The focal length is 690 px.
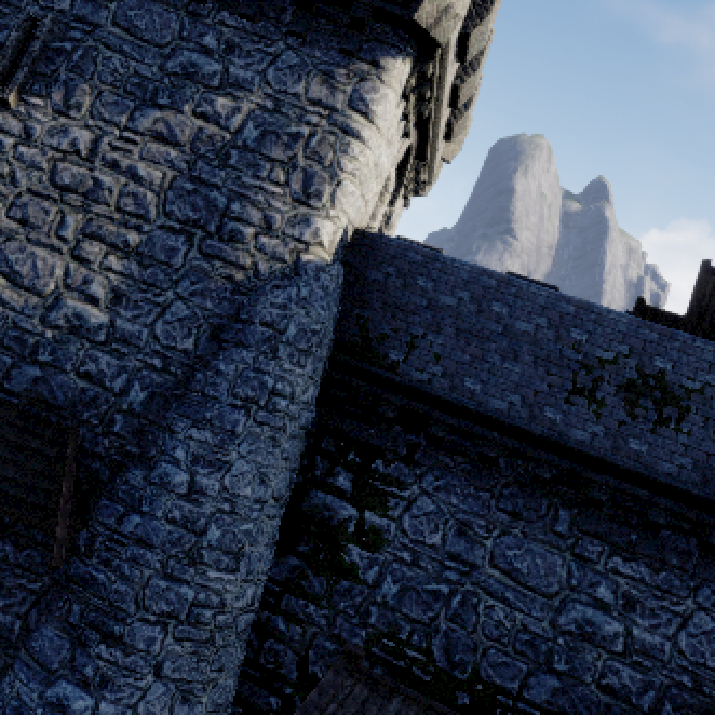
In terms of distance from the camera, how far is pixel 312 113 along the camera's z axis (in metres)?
12.1

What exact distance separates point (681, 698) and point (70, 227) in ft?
42.7

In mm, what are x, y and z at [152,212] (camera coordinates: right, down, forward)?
(-3594, -2603, 12187)

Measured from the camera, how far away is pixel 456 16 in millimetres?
11867

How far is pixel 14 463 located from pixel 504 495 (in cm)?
821

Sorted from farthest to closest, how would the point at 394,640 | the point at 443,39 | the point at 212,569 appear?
the point at 394,640 → the point at 443,39 → the point at 212,569

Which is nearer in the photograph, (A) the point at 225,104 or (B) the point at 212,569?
(B) the point at 212,569

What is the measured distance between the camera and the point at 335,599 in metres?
13.3

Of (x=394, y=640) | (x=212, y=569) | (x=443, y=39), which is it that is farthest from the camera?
(x=394, y=640)

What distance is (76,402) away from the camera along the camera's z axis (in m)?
12.1

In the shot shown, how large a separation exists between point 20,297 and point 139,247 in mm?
2182

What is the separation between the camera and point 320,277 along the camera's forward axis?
12.1 meters

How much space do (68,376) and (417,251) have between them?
6.56 m

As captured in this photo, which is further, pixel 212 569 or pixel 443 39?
pixel 443 39

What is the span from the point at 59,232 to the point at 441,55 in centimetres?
788

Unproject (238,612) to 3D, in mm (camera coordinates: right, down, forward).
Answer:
(-1837, 3932, 11654)

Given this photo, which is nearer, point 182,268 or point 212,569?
point 212,569

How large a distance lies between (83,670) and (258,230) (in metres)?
7.22

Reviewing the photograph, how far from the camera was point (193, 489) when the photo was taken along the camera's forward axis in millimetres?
11295

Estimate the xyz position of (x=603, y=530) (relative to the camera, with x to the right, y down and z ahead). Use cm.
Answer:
(435, 296, 1236)

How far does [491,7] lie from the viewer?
13.7 m

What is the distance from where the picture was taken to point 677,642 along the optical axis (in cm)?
1192

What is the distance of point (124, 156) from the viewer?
12271 millimetres
